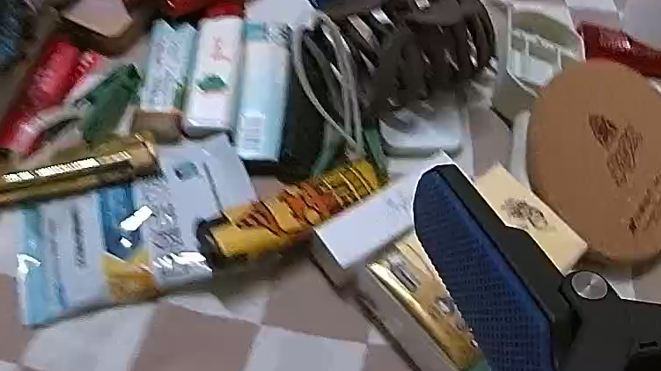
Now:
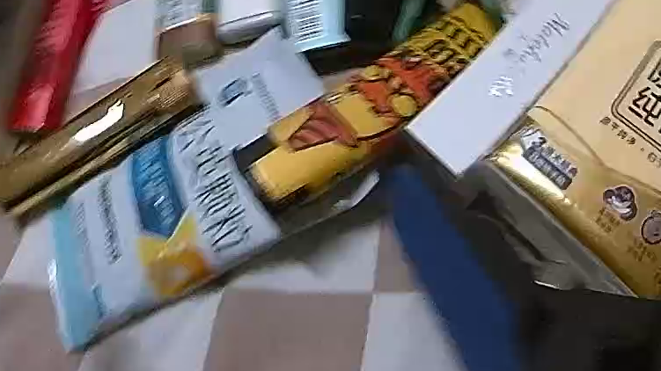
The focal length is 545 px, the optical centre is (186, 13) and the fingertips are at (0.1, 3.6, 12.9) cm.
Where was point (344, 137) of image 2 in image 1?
[272, 227]
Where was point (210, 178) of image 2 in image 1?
[163, 226]
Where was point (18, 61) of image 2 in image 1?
[13, 93]
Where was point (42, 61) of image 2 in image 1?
[33, 99]
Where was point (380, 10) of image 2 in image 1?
[305, 152]
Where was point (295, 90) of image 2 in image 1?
[232, 183]
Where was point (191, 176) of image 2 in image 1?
[148, 221]
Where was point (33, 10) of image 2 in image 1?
[33, 55]
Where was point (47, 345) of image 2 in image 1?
[7, 319]
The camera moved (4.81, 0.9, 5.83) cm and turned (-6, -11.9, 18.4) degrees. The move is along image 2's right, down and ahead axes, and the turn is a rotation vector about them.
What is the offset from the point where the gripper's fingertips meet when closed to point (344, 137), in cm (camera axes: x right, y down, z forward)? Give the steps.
Same point in image 1: (272, 227)
Lens distortion: large, but it has little effect on this depth
With the camera's turn undone = (272, 227) rotated by (6, 11.9, -18.4) degrees = (445, 119)
Shift in x = 445 - 344 = 101 px
Pixels from centre = 445 - 186 = 259 px
Depth = (focal length * move right - pixels from centre * move ahead) / shift = (545 * 4.81 - 259 * 5.83) / 101 = (2621.45 - 1509.97) / 101 = 1111.48 / 101 = 11.0 cm
Right of the camera = (x - centre x) * depth / focal length = (344 - 186) * 11.0 / 545 = 3.2 cm
Down from the camera = (y - centre y) * depth / focal length = (137 - 13) * 11.0 / 545 = 2.5 cm
Offset = (right, down, depth) - fingertips = (3.2, 2.5, 11.0) - (0.1, 3.6, 12.9) = (3.1, -1.1, -1.9) cm
Would the fingertips close on that exact spot? maybe
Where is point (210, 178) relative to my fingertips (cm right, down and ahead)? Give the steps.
Same point in image 1: (163, 226)
Lens distortion: small
With the camera's turn undone = (163, 226) rotated by (6, 11.9, -18.4) degrees = (333, 146)
Shift in x = 333 - 210 = 123 px
Pixels from centre = 333 - 186 = 147 px
Depth = (focal length * move right - pixels from centre * move ahead) / shift = (545 * 4.81 - 147 * 5.83) / 123 = (2621.45 - 857.01) / 123 = 1764.44 / 123 = 14.3 cm
Right of the camera ≈ 0.6 cm
Down from the camera ≈ 4.5 cm
Offset = (right, down, depth) - fingertips = (0.6, 4.5, 14.3) - (0.1, 3.6, 12.9) = (0.5, 0.9, 1.4) cm
Would the fingertips close on that exact spot? maybe
